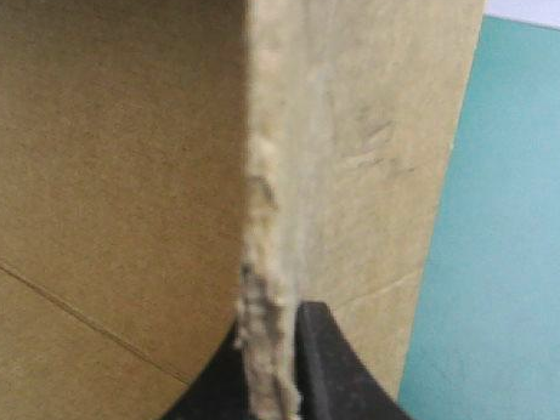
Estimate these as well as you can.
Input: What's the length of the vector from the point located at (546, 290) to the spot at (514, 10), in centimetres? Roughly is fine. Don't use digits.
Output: Twenty-nine centimetres.
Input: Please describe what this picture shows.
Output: The picture shows a close-up view of a brown cardboard surface with a worn vertical edge, dark gripper parts at the bottom, and a teal surface on the right.
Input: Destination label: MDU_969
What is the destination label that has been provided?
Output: MDU_969
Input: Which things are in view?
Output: Brown cardboard, dark gripper parts, teal surface
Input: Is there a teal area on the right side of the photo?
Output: Yes, a teal area is visible on the right side.
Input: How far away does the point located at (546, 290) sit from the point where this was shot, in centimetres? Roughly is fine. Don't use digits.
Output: Forty-six centimetres.
